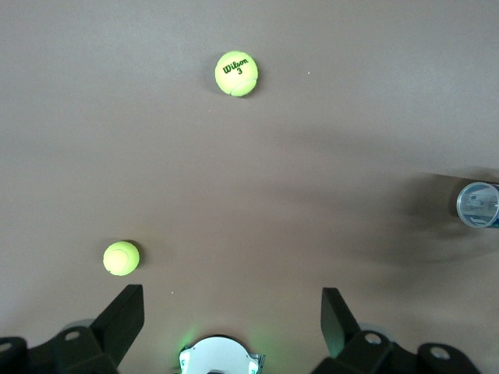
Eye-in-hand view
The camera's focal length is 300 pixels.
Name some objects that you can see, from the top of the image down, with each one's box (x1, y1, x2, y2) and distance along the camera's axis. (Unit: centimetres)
1. yellow tennis ball: [214, 51, 258, 97]; 46.1 cm
2. yellow tennis ball: [103, 242, 140, 276]; 58.4 cm

